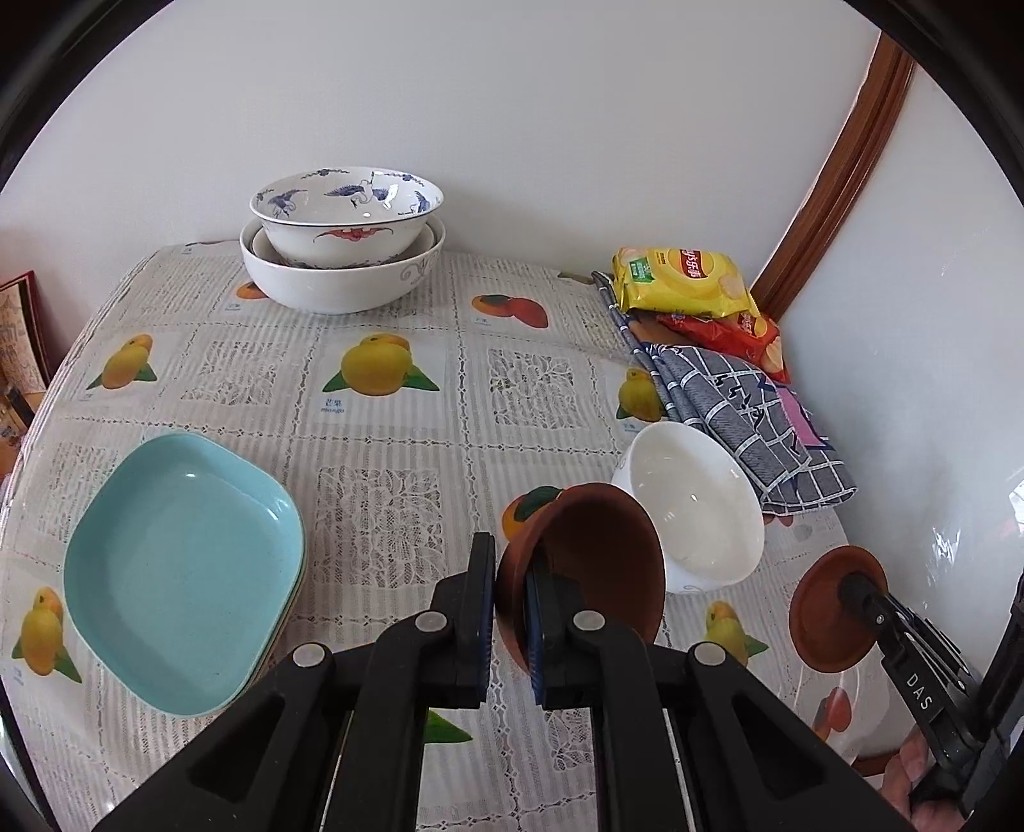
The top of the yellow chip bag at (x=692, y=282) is 114 mm above the work surface.
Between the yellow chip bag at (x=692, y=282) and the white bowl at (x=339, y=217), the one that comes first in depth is the white bowl.
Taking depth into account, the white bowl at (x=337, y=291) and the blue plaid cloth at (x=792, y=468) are 469 mm apart.
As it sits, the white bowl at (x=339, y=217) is 99 mm tall.
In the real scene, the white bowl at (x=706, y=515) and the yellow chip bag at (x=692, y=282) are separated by 294 mm, point to point.
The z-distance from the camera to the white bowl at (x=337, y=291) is 270 mm.
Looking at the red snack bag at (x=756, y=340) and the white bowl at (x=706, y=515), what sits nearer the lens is the white bowl.
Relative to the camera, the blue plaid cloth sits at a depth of 343 mm.
